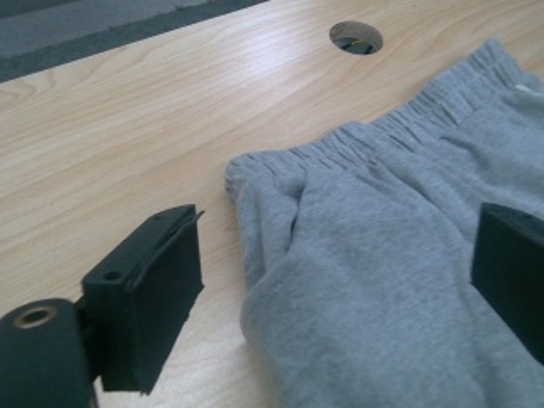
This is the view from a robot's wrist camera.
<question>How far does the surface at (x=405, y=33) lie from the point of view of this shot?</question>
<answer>33.3 cm.</answer>
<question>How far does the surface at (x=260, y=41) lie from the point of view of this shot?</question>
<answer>31.5 cm.</answer>
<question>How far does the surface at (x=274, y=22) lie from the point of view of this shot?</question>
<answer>33.1 cm.</answer>
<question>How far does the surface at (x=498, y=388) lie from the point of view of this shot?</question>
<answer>15.5 cm.</answer>
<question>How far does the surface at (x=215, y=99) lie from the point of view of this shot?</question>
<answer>27.7 cm.</answer>
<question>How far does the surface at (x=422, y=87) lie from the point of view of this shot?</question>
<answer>29.5 cm.</answer>
